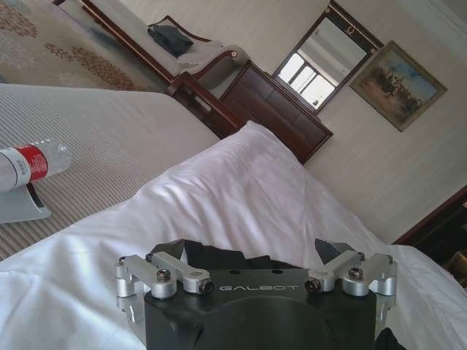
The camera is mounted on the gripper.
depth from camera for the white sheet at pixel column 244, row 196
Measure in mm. 635mm.
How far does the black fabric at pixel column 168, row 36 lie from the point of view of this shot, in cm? 291.3cm.
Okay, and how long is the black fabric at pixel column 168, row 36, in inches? 16.4in.
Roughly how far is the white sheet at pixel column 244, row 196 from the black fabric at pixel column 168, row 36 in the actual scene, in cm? 281.1cm.
